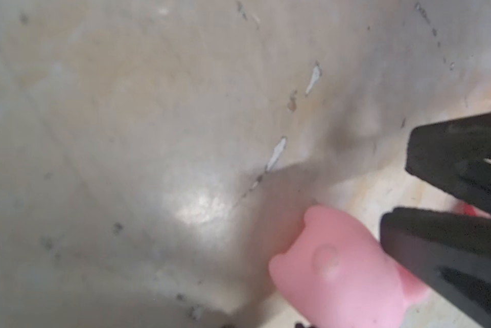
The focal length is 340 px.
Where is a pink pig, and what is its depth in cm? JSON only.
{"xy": [351, 290], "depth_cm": 8.2}
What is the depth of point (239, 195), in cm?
8.5
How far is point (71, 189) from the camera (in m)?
0.063
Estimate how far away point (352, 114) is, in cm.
10.2
